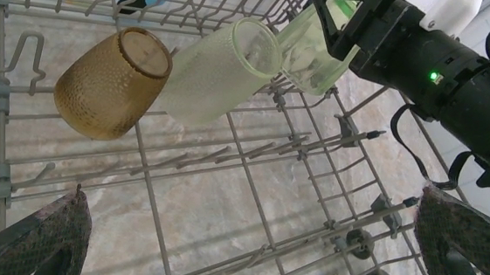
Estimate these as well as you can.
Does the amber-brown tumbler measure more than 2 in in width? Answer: yes
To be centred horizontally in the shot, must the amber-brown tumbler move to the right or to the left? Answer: right
